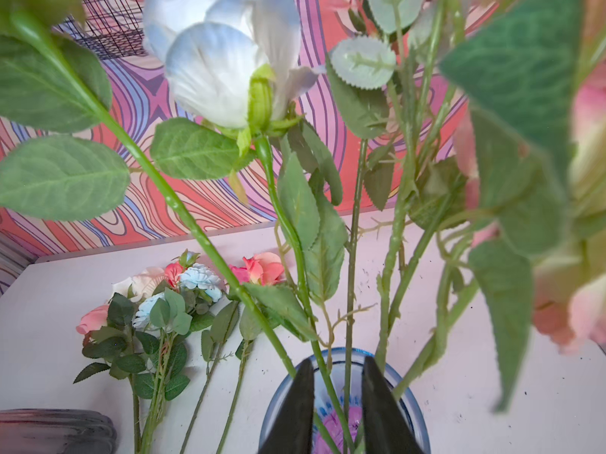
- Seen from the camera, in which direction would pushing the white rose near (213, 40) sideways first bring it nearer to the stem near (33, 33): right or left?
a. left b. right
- a
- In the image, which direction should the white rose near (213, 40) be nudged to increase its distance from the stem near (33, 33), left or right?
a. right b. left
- a
